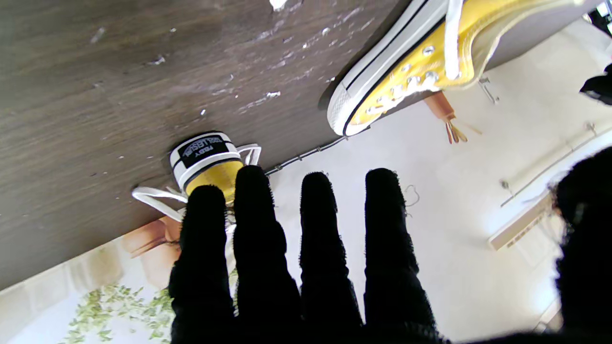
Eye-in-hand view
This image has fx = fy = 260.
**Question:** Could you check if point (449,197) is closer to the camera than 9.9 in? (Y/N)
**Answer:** N.

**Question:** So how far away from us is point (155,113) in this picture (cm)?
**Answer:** About 17.8 cm.

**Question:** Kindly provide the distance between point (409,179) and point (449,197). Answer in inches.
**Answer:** About 3.6 in.

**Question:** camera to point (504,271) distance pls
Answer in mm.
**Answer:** About 520 mm.

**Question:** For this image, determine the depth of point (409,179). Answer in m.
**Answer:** About 0.564 m.

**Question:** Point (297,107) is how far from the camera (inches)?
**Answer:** About 11.7 in.

